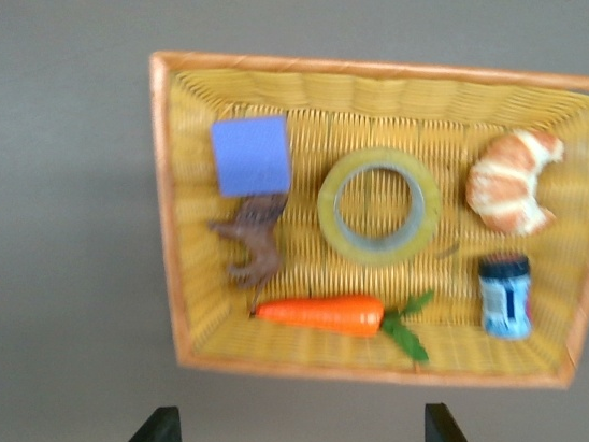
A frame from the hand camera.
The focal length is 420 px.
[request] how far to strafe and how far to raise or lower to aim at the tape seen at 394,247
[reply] 7.3 centimetres to the right and 4.4 centimetres up
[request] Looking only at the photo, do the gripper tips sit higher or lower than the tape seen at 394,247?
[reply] lower
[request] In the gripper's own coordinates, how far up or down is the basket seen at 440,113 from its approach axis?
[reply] 16.9 centimetres up
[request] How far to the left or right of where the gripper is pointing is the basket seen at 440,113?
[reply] 11.4 centimetres to the right
